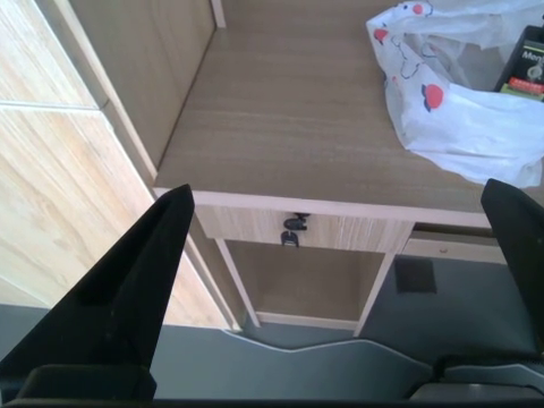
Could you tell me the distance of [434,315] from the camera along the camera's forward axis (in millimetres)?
1001

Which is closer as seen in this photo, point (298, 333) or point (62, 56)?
point (62, 56)

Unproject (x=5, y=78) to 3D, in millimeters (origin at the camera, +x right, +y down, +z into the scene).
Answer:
(-228, -108, 342)

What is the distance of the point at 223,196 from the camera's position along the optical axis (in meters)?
0.429

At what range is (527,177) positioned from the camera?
0.392m

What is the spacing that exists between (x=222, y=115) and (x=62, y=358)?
44.9 cm

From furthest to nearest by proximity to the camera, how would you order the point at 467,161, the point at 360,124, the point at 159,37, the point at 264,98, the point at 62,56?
the point at 264,98 > the point at 360,124 > the point at 159,37 > the point at 467,161 > the point at 62,56

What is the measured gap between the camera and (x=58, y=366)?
0.069 m

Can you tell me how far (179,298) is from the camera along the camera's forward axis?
2.572 ft

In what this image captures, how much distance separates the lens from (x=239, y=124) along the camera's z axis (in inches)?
19.12

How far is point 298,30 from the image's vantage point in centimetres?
59.7

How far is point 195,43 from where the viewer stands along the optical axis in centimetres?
53.6

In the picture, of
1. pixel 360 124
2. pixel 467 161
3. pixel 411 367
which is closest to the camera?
pixel 467 161

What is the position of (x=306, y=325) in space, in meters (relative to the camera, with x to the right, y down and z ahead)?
(0.098, 0.335, 1.012)

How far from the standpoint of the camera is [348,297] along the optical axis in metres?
0.931

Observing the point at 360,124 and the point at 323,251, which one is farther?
the point at 323,251

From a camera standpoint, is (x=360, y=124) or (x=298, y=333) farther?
(x=298, y=333)

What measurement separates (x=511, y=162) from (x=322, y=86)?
0.848 feet

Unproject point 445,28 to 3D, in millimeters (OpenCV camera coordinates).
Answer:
(244, -245, 506)

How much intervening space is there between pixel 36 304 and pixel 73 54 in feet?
3.226

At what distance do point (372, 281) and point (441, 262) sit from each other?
0.509 meters

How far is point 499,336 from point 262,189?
90.3cm

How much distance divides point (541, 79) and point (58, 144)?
0.549m
